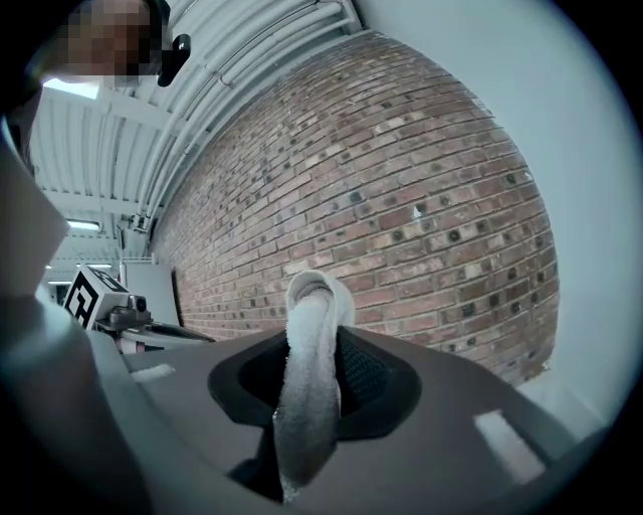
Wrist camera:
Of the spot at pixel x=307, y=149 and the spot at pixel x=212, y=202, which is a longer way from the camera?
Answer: The spot at pixel x=212, y=202
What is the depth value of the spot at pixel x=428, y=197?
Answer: About 408 mm
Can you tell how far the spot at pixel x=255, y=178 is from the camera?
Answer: About 742 mm
